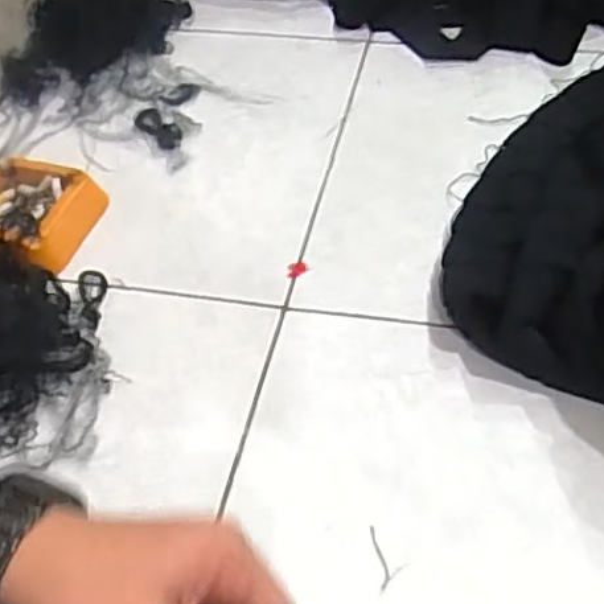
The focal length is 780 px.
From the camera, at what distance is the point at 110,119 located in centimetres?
80.6

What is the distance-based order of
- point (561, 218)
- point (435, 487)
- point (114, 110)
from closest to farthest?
point (435, 487) < point (561, 218) < point (114, 110)

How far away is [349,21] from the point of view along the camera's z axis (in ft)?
2.912

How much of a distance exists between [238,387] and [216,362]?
0.030m

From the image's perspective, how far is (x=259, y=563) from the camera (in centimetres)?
32.5

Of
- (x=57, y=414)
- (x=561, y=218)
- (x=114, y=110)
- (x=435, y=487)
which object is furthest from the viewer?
(x=114, y=110)

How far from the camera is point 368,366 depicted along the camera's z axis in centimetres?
58.9

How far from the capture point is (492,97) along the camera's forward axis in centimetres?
77.8

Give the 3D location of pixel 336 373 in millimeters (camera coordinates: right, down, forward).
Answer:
(26, 54, 589)

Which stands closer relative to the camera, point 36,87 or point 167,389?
point 167,389

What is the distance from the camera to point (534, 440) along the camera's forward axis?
53.6 cm

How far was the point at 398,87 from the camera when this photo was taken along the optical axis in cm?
81.5

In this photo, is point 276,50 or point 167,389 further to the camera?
point 276,50

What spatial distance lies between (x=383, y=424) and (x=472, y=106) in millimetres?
368

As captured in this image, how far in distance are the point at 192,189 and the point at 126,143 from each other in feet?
0.342

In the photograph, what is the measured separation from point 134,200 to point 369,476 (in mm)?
358

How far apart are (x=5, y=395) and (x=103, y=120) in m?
0.338

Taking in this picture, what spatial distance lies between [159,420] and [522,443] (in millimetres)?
261

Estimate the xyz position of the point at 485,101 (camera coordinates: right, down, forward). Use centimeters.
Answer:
(18.1, -19.7, 77.5)

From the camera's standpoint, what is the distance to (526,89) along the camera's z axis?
2.553ft

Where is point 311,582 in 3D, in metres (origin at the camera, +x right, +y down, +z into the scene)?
(0.006, 0.174, 0.480)

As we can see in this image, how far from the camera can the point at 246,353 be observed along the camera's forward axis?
607mm

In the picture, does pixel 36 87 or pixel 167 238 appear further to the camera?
pixel 36 87
